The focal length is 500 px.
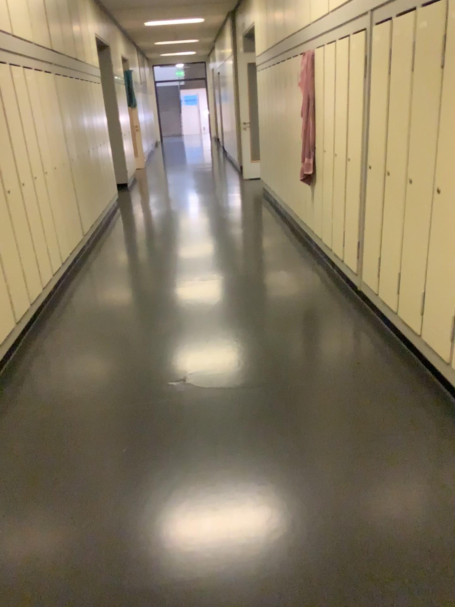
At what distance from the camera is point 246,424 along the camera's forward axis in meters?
2.36

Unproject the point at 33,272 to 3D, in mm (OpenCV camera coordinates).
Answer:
(-1369, -171, 3535)

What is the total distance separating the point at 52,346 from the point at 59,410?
2.59 ft

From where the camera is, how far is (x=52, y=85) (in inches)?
176

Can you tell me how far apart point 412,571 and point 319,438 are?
2.32ft

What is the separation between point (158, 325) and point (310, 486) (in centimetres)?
179

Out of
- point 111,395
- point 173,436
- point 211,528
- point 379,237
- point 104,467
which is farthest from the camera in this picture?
point 379,237

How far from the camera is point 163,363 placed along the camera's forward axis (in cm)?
297

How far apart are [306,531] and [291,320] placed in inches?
69.4

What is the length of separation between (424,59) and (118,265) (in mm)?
3240

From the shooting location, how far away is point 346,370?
2.75 metres

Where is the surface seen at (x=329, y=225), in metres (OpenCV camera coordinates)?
(0.86, -0.59, 4.15)

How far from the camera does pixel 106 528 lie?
184 cm

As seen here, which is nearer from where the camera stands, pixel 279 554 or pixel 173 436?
pixel 279 554

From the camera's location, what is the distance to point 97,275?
4547mm

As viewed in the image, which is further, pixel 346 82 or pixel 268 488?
pixel 346 82

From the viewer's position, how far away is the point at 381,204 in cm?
300

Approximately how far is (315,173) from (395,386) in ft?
8.07

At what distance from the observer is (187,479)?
6.69 ft

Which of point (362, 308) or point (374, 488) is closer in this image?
point (374, 488)

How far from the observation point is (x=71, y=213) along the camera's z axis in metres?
4.70

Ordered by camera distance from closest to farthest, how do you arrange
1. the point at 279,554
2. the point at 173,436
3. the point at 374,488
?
the point at 279,554, the point at 374,488, the point at 173,436

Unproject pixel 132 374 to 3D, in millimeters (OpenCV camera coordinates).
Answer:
(-539, 447, 2867)
